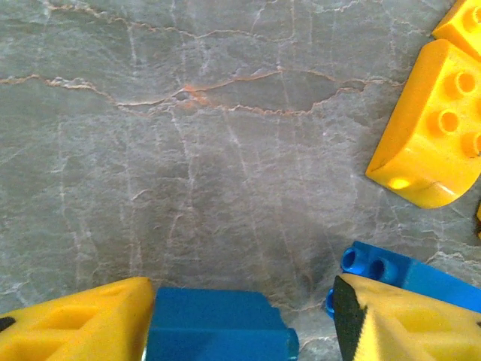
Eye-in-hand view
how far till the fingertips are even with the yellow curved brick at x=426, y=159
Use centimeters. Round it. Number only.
3

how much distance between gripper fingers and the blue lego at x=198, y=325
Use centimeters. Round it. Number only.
2

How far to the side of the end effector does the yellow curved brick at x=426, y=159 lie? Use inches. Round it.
3 right

